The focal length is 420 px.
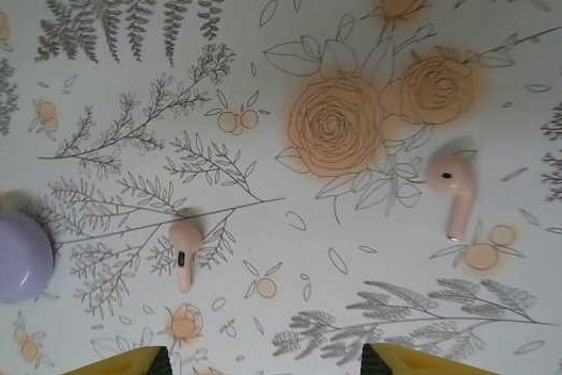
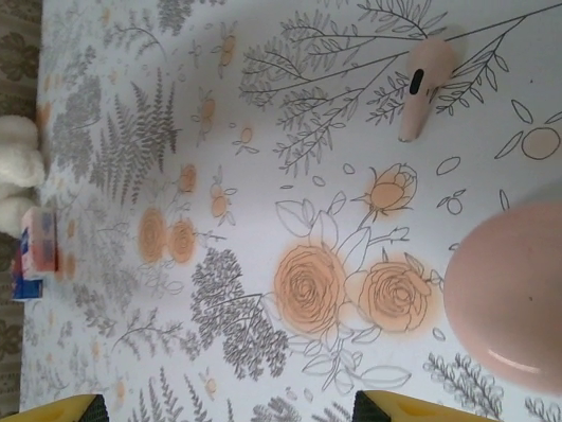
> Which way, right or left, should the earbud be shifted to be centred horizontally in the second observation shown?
Left.
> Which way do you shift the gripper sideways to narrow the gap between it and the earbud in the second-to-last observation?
Right.
